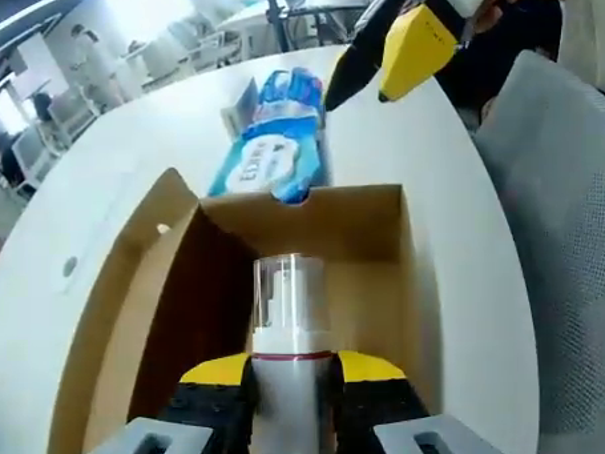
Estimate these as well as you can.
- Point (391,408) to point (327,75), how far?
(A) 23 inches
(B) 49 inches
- A
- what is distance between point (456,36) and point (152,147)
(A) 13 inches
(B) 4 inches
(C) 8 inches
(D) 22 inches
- D
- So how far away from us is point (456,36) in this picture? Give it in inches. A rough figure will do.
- 3 inches
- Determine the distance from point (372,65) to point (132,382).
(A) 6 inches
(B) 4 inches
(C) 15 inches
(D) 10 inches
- D
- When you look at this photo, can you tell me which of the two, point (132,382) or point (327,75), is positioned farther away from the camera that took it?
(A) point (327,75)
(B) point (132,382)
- A
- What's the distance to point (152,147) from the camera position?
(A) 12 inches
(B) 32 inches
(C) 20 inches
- C
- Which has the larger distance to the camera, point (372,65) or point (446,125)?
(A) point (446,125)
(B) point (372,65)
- A
